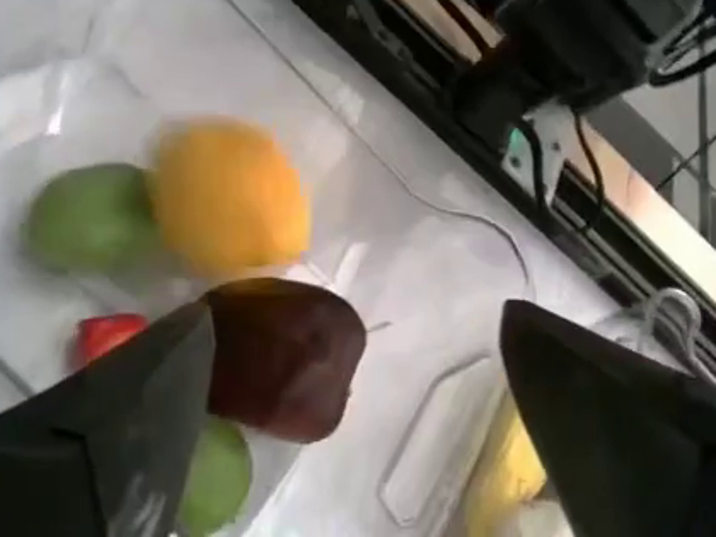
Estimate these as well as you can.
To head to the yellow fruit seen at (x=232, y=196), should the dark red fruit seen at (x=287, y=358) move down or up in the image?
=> up
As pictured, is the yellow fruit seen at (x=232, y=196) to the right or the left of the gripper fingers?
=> left
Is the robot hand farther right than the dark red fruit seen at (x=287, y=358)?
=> yes
